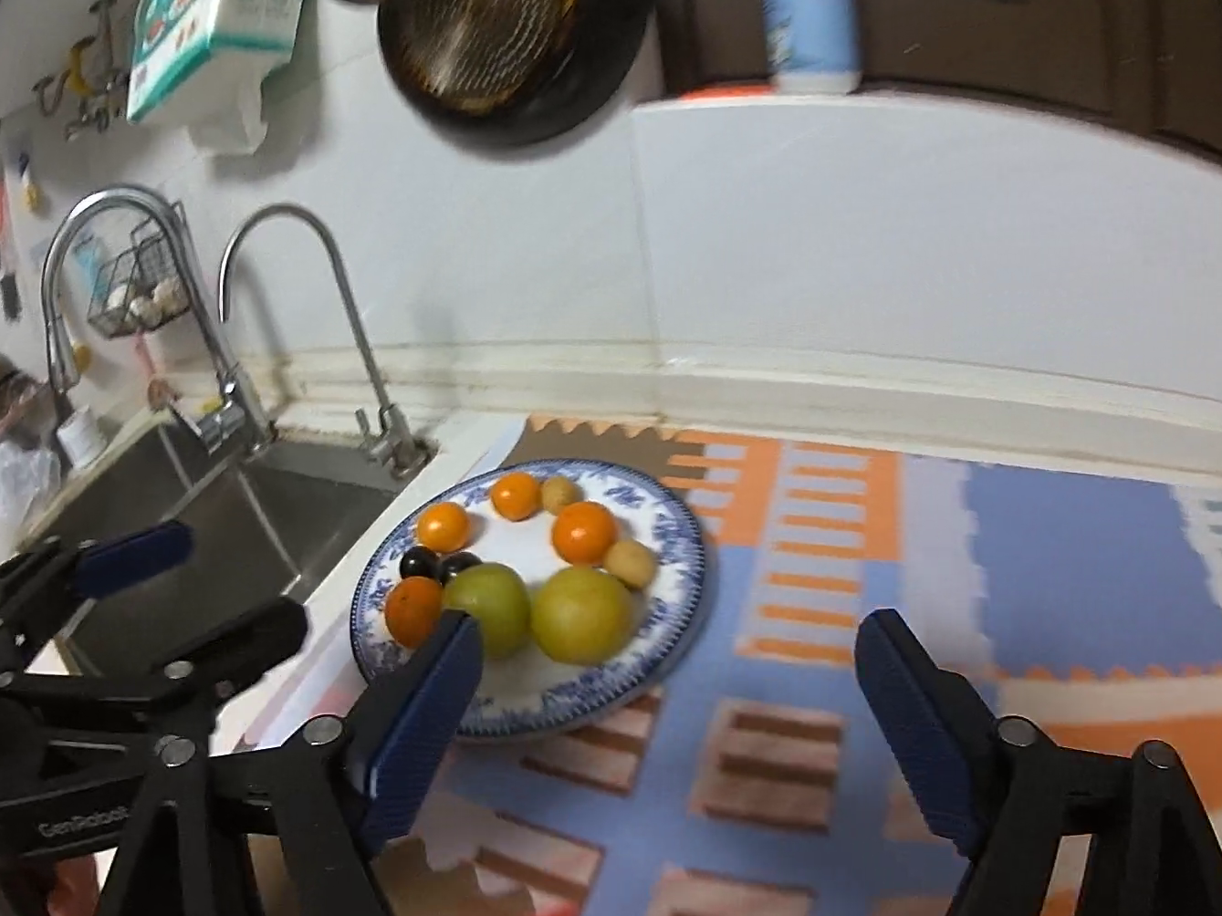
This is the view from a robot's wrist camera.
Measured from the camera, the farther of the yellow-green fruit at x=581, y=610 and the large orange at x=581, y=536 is the large orange.
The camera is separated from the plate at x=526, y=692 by 250 mm.
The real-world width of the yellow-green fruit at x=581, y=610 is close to 47 mm.
